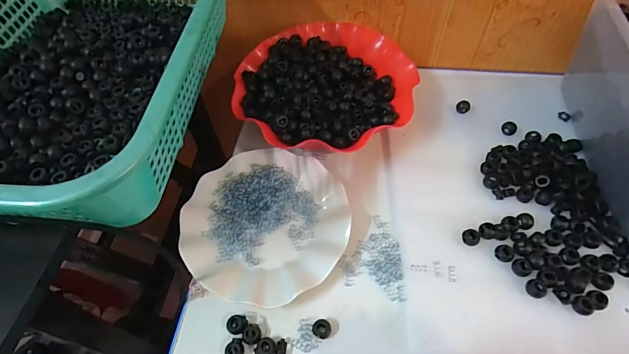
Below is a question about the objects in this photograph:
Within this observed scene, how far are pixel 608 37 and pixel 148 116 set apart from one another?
1.513 feet

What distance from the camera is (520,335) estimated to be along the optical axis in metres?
0.339

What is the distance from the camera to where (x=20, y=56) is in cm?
39.1

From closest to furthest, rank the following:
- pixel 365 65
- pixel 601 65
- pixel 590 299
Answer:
pixel 590 299
pixel 601 65
pixel 365 65

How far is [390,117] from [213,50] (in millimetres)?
222

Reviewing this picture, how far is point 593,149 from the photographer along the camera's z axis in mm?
428

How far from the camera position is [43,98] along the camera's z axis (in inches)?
14.19

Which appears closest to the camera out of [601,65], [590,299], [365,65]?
[590,299]

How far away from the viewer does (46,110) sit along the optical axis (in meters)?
0.358

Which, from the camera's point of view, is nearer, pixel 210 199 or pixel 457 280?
pixel 457 280

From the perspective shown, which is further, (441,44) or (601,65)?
(441,44)

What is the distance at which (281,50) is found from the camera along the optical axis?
0.495 metres

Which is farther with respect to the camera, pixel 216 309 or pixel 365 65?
pixel 365 65

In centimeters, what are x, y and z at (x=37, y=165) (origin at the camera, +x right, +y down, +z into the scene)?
(-25.1, -1.1, 32.9)

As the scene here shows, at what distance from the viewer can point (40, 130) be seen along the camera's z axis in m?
0.348

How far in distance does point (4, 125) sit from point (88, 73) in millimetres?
95

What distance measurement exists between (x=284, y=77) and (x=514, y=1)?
314mm

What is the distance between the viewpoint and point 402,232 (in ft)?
1.324

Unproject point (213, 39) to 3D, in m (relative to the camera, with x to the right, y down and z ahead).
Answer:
(-0.117, -0.159, 0.419)

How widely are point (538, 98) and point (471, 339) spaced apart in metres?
0.349

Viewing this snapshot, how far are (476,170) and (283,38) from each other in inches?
12.39

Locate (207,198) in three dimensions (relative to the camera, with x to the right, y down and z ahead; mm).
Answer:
(-125, 25, 422)

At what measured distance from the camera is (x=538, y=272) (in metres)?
0.360
